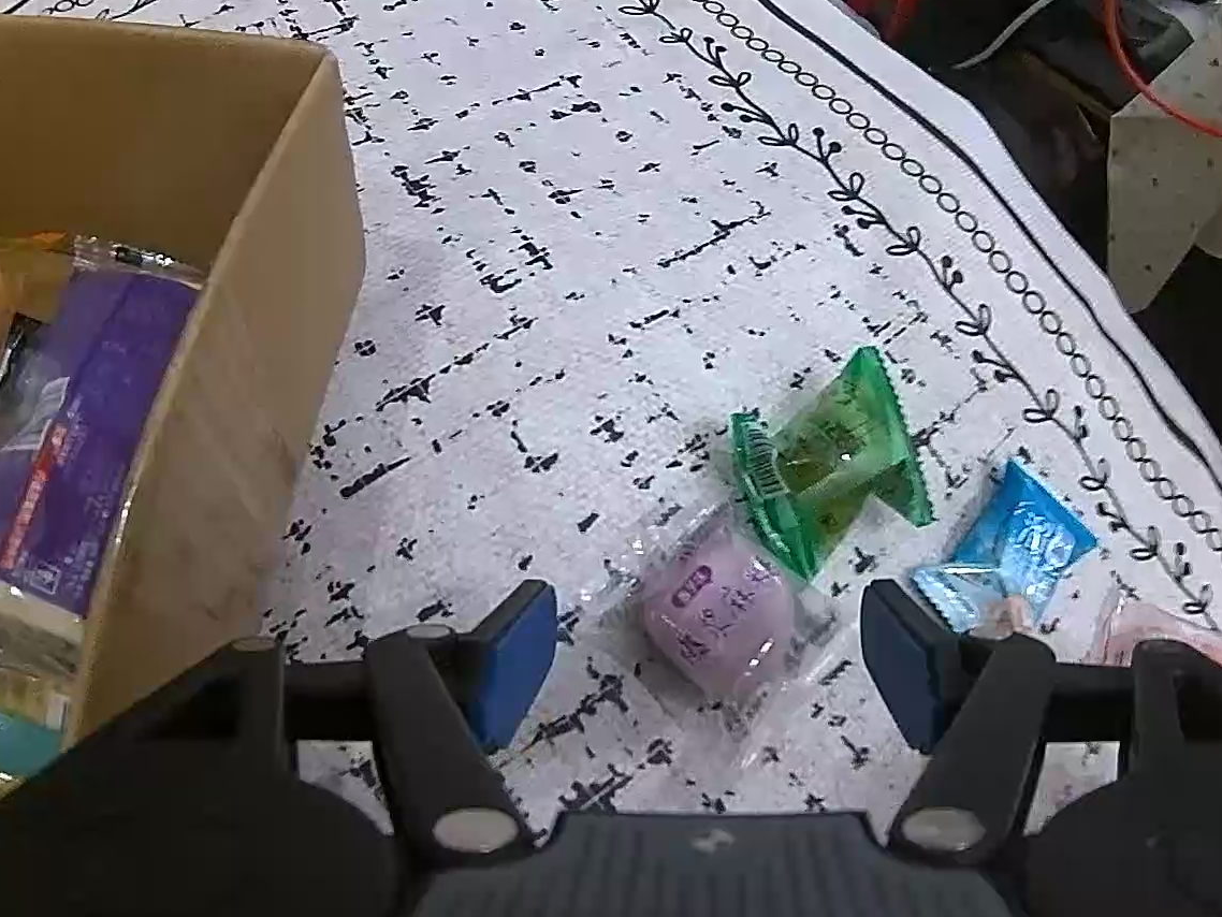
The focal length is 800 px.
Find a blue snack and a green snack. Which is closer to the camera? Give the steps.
Blue snack: at (1006, 549), depth ~ 23.5 cm
Green snack: at (829, 457), depth ~ 20.6 cm
Compare the depths: 20.6 < 23.5
Closer: green snack
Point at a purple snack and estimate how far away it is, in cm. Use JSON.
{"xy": [718, 621], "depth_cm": 17.7}
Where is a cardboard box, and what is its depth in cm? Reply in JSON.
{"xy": [185, 141], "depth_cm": 16.0}
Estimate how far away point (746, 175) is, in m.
0.300
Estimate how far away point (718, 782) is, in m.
0.186
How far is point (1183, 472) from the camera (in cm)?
29.5
